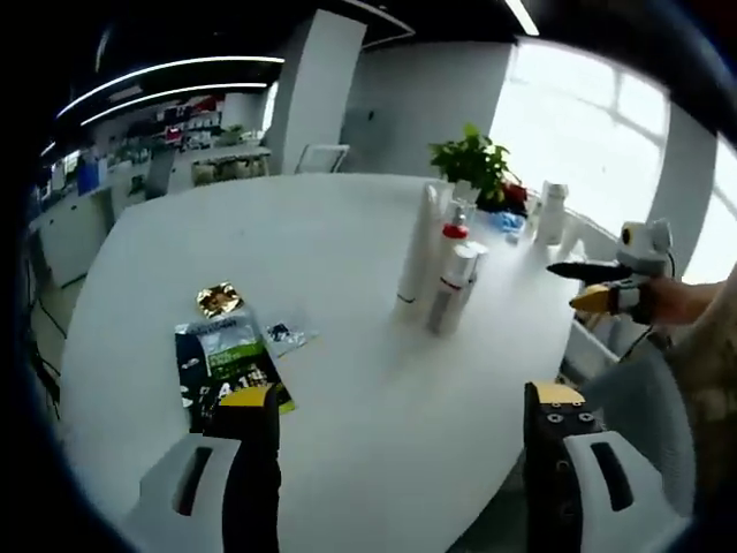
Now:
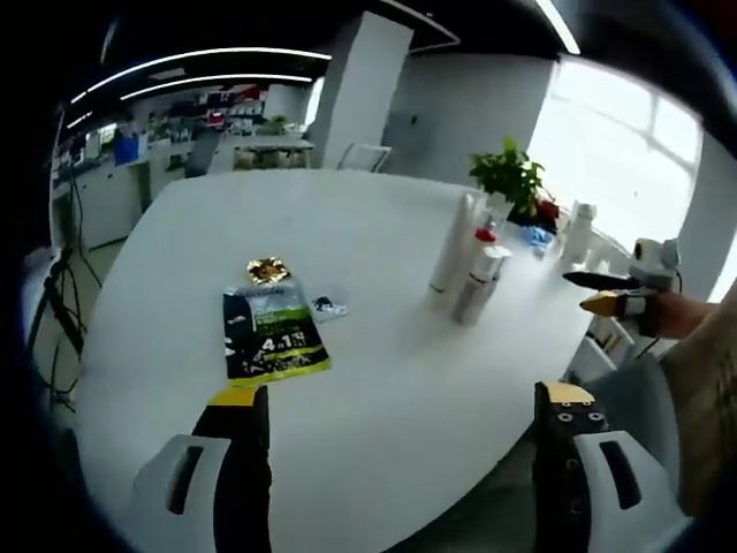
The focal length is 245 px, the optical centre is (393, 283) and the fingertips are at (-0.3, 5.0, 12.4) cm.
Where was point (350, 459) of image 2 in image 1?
[332, 508]
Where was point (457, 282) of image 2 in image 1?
[428, 289]
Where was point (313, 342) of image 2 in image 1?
[272, 382]
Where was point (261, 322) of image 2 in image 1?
[216, 363]
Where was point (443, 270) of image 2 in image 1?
[412, 276]
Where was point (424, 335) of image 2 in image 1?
[397, 354]
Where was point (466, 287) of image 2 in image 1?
[439, 296]
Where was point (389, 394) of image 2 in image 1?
[365, 432]
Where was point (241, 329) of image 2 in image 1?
[196, 374]
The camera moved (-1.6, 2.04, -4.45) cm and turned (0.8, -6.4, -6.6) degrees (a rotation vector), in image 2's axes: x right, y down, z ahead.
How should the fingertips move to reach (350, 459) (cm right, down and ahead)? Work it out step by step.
In image 1: (332, 508)
Lens distortion: too large to triangulate
Depth ≈ 17.2 cm
Right of the camera ≈ -3.8 cm
Down from the camera ≈ 15.5 cm
Offset = (right, down, depth) - fingertips = (-3.8, 15.5, 17.2) - (-0.3, 5.0, 12.4) = (-3.5, 10.5, 4.8) cm
Between the fingers? no
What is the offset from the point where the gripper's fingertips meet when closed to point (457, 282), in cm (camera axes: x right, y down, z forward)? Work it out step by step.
In image 1: (428, 289)
Lens distortion: small
Without the rotation = (428, 289) rotated by (-0.8, 6.4, 6.6) degrees = (455, 298)
Shift in y = 298 - 282 = 16 px
Pixels from centre = 298 - 283 = 15 px
Depth = (focal length · move down - pixels from centre · move ahead) / shift = (245 · 2.04 - 15 · (-4.45)) / 16 = (499.8 - (-66.75)) / 16 = 566.55 / 16 = 35.4 cm
Right of the camera ≈ 9.5 cm
Down from the camera ≈ -0.1 cm
Offset = (right, down, depth) - fingertips = (9.5, -0.1, 35.4) - (-0.3, 5.0, 12.4) = (9.8, -5.1, 23.0) cm
Between the fingers? no
